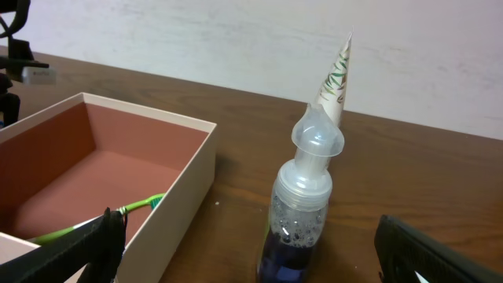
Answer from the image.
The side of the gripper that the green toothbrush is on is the left.
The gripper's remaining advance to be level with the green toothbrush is 17.4 centimeters.
